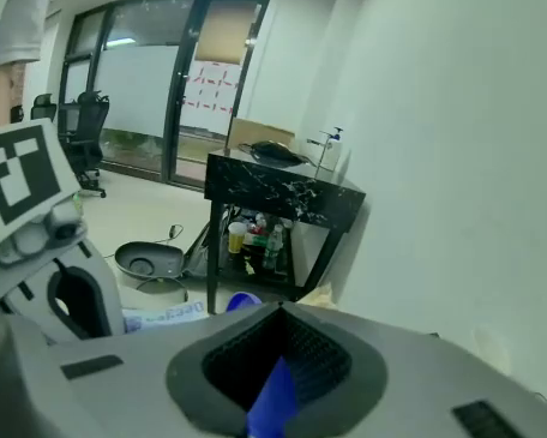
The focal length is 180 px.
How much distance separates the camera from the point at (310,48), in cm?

131.7

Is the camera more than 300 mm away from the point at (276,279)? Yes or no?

yes

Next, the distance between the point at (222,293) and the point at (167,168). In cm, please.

197.9

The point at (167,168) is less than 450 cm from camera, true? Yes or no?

yes

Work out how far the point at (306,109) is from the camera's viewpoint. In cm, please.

135.2

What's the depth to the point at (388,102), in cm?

53.5

